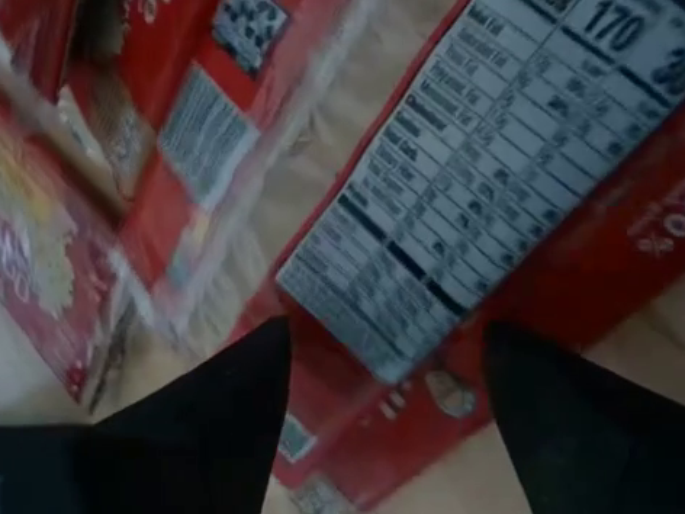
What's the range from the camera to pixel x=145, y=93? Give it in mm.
Roughly 141 mm.
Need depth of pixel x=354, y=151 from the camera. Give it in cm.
Approximately 10.5 cm.
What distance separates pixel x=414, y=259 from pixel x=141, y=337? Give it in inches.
That's roughly 5.8 in.
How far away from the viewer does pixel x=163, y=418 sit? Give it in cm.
Somewhere near 6.1 cm.
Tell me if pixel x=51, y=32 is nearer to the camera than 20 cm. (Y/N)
Y
